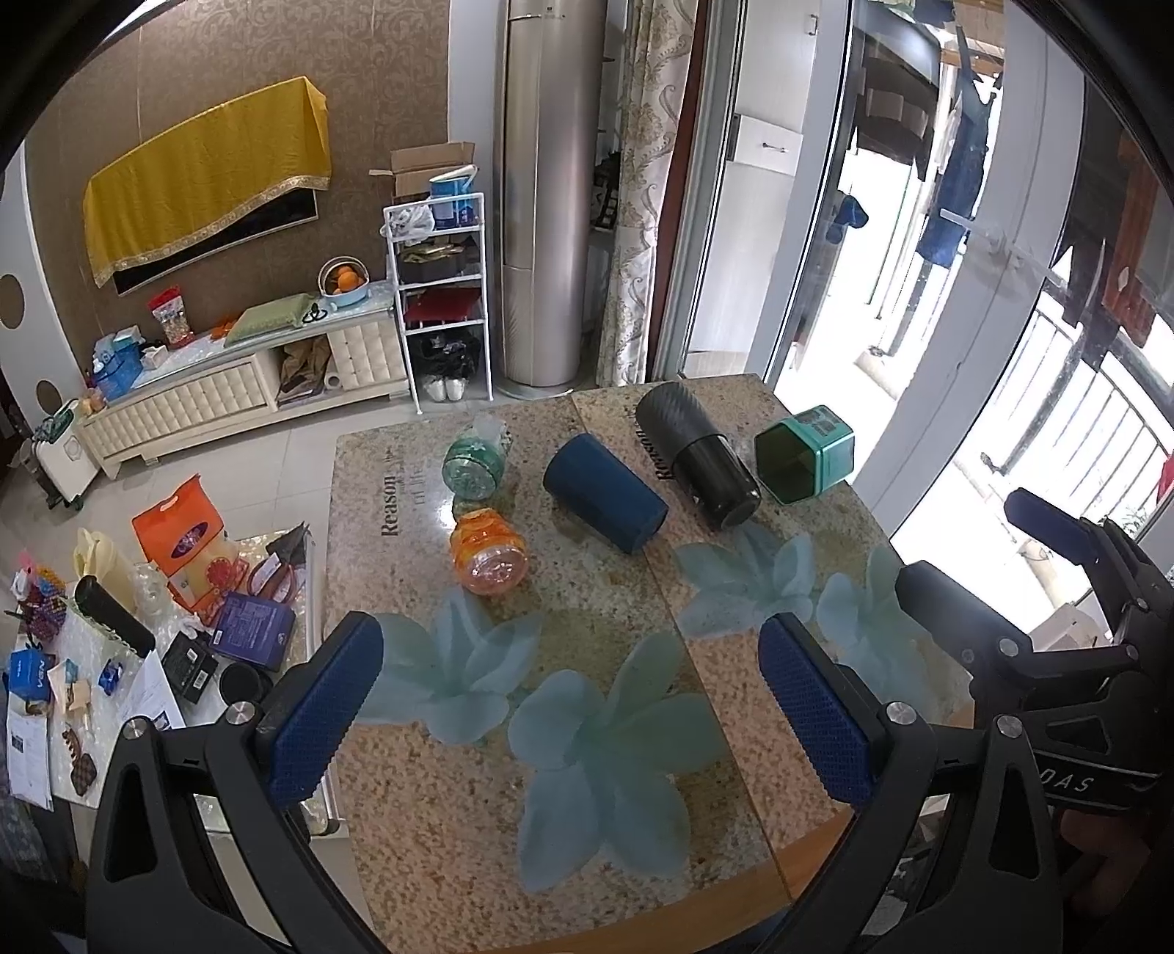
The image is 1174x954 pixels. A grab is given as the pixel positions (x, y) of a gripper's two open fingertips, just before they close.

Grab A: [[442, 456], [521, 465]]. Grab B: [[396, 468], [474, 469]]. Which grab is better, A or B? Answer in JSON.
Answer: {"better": "A", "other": "finger_hits_object"}

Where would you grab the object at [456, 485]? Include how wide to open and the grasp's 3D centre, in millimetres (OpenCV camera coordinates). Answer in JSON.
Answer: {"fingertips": [[439, 461], [520, 459]], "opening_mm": 88, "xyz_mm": [-105, -30, 473]}

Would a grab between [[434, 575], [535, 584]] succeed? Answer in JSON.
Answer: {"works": false, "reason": "slips"}

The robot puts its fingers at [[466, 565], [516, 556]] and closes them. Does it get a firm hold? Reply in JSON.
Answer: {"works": false, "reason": "too_narrow"}

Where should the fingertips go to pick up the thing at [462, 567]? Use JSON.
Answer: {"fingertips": [[441, 559], [534, 542]]}

